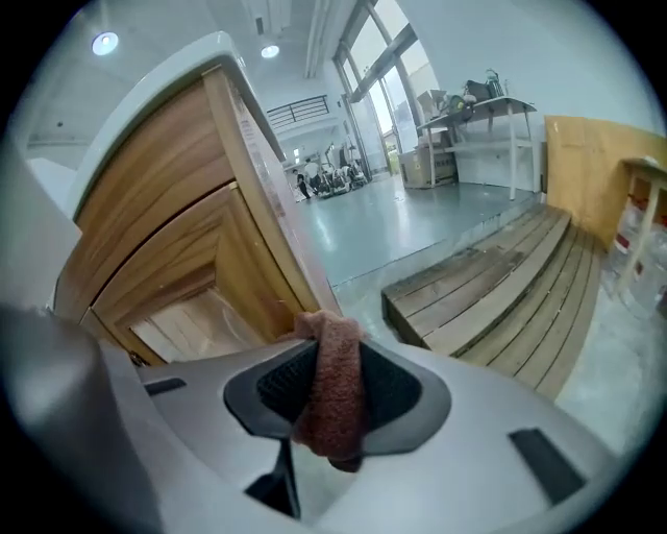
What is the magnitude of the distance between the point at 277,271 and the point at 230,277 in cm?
3.8

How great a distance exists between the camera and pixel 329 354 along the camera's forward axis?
3.74 inches

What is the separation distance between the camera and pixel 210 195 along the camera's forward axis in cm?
7.6

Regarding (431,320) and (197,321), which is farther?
(431,320)

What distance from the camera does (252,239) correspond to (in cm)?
9.4

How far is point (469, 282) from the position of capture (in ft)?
1.737

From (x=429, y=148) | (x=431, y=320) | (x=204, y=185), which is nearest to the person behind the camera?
(x=204, y=185)

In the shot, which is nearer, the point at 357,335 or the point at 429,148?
the point at 357,335

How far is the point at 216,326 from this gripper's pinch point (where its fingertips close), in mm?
109

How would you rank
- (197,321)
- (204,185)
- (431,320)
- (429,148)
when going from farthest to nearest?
1. (429,148)
2. (431,320)
3. (197,321)
4. (204,185)

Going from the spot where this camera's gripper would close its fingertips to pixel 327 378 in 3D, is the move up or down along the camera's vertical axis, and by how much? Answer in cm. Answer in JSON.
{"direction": "down", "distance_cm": 2.1}

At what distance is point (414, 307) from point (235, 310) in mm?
567

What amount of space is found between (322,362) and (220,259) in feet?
0.325

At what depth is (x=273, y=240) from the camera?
3.85 inches

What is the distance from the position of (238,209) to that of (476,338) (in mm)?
641

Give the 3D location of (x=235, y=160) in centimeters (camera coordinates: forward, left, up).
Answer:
(7.2, 6.0, 6.1)

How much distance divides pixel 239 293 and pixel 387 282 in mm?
636

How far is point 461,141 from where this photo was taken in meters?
1.213

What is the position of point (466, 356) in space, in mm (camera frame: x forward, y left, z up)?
(394, -423, -301)

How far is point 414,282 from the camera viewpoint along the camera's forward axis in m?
0.648

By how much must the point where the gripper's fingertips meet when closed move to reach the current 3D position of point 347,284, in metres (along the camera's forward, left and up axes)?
(0.539, -0.046, -0.026)

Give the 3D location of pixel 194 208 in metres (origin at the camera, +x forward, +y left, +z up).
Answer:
(0.076, 0.091, 0.036)

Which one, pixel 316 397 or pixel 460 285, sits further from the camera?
pixel 460 285

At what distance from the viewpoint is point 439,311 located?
0.482m

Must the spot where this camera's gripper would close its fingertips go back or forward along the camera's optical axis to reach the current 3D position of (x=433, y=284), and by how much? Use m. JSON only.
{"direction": "forward", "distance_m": 0.489}

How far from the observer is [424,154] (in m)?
1.559

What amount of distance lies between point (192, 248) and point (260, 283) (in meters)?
0.055
